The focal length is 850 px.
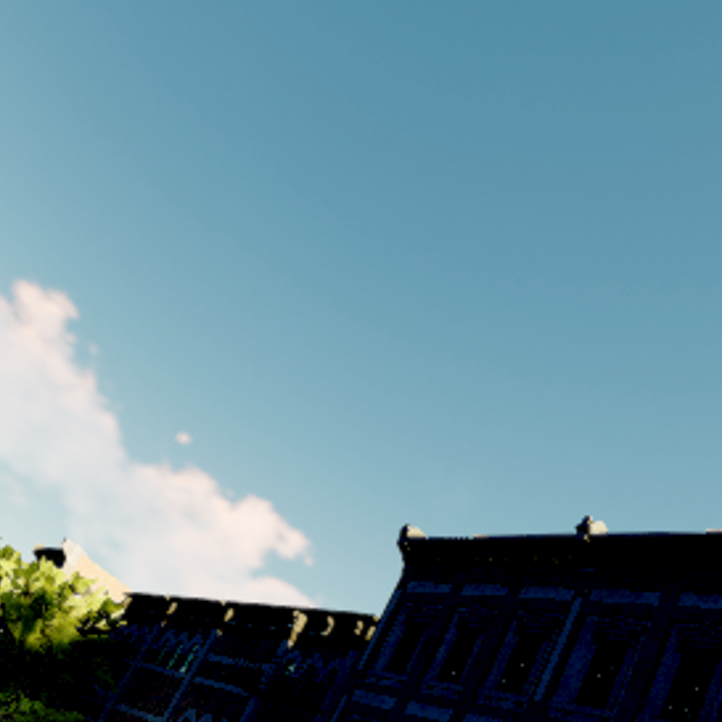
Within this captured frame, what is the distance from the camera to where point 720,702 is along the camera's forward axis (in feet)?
43.3

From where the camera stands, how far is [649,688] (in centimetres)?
1428

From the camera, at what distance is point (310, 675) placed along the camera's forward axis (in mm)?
21943

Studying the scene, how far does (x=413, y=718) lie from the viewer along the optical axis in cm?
1677
